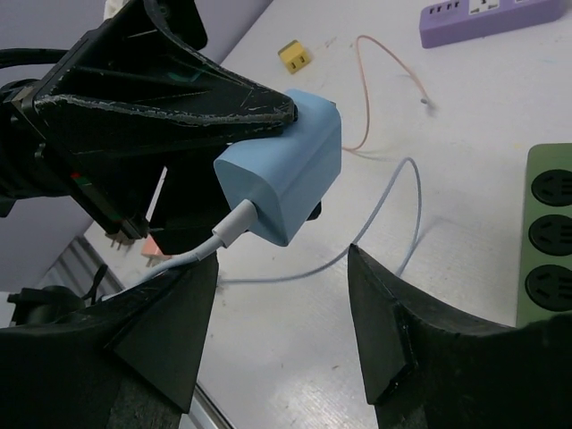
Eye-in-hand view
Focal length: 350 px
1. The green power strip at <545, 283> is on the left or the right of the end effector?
Pretty sure it's right.
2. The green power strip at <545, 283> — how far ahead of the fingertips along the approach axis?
5.0 centimeters forward.
